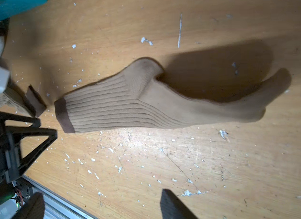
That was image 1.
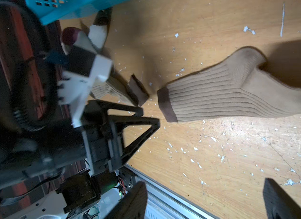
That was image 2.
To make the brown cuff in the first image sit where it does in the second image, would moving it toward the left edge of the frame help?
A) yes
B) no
B)
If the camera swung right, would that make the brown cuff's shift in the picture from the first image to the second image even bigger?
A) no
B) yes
A)
